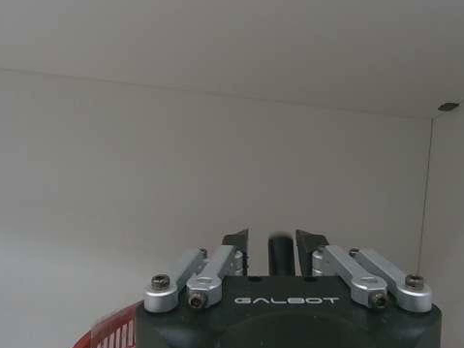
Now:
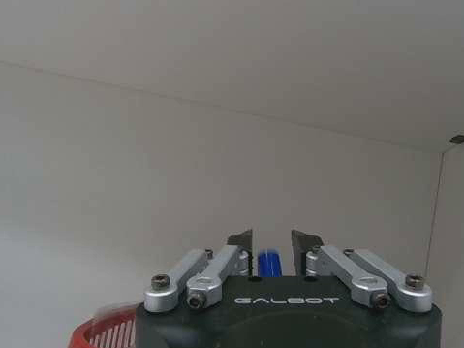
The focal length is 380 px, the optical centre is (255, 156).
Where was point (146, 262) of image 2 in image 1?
[148, 264]
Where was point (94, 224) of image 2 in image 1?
[90, 233]
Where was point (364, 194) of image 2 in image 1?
[358, 171]
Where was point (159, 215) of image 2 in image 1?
[154, 217]
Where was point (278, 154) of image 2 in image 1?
[266, 140]
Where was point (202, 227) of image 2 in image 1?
[199, 223]
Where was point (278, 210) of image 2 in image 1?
[273, 197]
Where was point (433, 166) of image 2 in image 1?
[424, 134]
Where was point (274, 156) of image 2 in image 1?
[263, 143]
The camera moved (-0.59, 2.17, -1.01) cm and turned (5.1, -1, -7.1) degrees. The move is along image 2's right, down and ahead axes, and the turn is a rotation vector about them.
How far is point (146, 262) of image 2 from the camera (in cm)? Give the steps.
In image 1: (148, 264)
Lens distortion: small
Corrected for the turn = (148, 264) rotated by (-5.1, 1, 7.1) degrees = (137, 287)
Shift in y = 287 - 262 = 25 px
Pixels from centre = 287 - 156 = 131 px
Depth = (focal length * move down - pixels from centre * move ahead) / shift = (380 * 2.17 - 131 * (-1.01)) / 25 = (824.6 - (-132.31)) / 25 = 956.91 / 25 = 38.3 cm
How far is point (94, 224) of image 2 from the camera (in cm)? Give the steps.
In image 1: (90, 233)
Lens distortion: small
Corrected for the turn = (90, 233) rotated by (-5.1, 1, 7.1) degrees = (84, 247)
Shift in y = 247 - 224 = 23 px
Pixels from centre = 247 - 156 = 91 px
Depth = (focal length * move down - pixels from centre * move ahead) / shift = (380 * 2.17 - 91 * (-1.01)) / 23 = (824.6 - (-91.91)) / 23 = 916.51 / 23 = 39.8 cm
